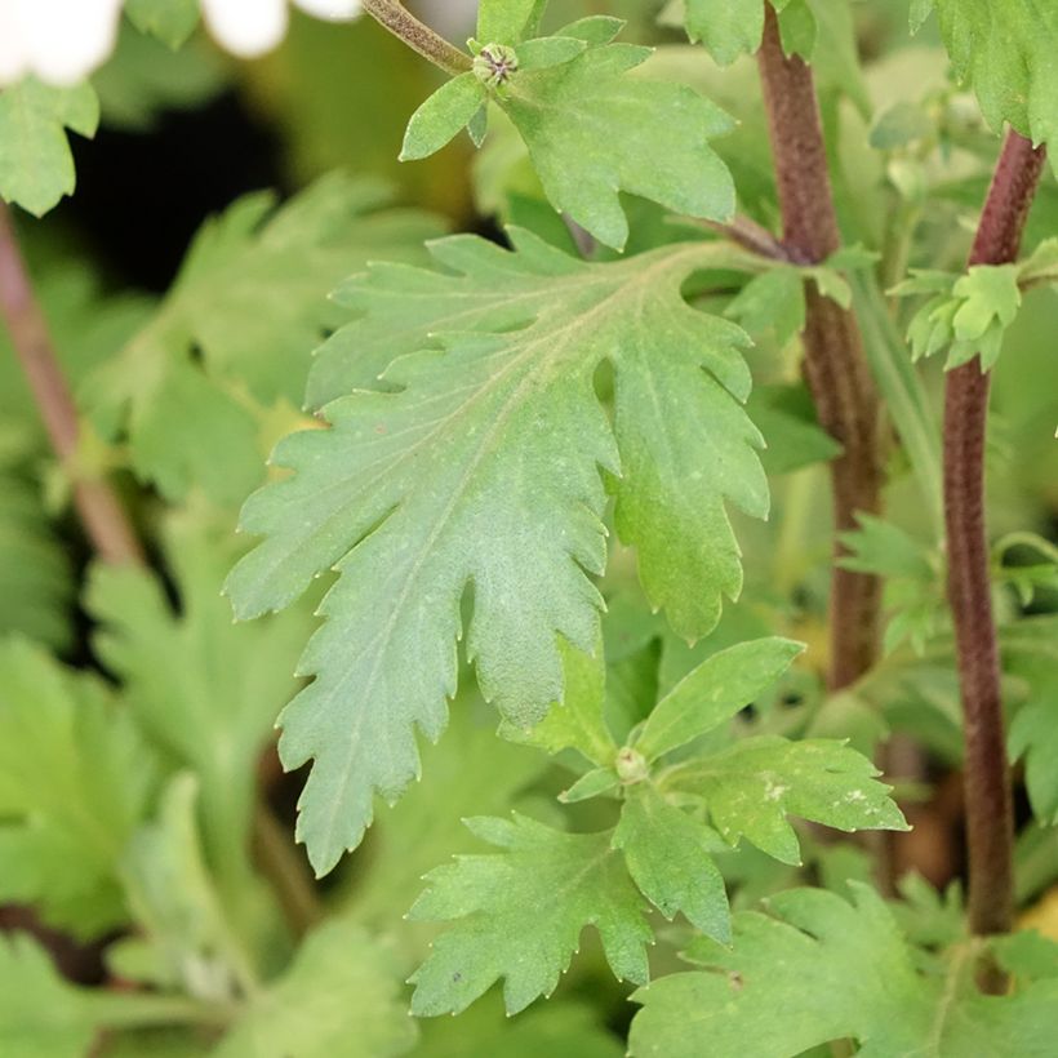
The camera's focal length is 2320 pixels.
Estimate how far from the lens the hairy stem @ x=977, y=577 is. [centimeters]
23.2
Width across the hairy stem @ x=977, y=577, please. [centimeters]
0.3
